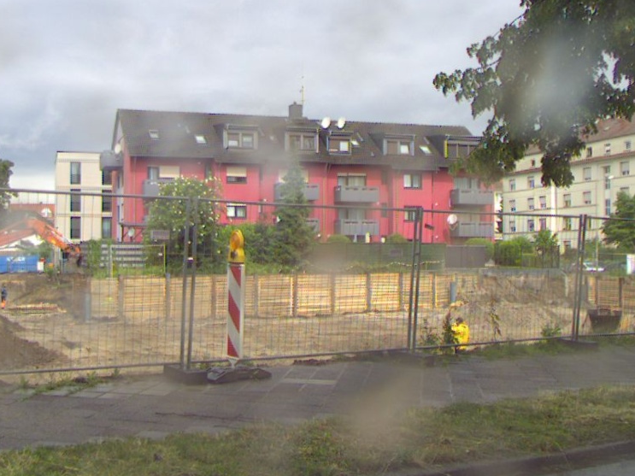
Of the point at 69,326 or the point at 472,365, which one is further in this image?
the point at 69,326

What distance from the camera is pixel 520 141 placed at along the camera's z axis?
10.4m

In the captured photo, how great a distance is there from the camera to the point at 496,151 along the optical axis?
10.2 meters

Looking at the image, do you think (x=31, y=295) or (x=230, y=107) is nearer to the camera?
(x=31, y=295)

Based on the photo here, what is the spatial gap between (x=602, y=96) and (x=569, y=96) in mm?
2210

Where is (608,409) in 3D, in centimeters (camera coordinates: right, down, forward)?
(259, 149, 802)

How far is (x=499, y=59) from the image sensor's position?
393 inches

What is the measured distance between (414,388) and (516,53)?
400cm

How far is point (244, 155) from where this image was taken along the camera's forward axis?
224 ft

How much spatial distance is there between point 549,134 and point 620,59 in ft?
3.48

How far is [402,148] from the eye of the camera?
76.9 m

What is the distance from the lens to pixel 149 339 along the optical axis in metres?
34.3

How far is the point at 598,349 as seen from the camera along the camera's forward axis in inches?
500

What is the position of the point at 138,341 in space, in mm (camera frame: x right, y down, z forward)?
(-7311, 4063, 33686)

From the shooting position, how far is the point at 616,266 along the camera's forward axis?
71308 mm

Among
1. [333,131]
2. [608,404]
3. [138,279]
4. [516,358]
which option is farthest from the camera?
[333,131]

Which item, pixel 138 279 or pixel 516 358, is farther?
pixel 138 279

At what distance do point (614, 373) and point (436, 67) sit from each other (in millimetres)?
4072

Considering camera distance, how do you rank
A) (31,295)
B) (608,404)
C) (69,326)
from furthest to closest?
(31,295), (69,326), (608,404)

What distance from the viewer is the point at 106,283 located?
4560 cm

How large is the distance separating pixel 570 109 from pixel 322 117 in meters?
69.0

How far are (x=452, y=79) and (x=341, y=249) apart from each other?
50.3m

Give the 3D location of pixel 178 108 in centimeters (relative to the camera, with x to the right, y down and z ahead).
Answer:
(-1230, -1102, 7328)
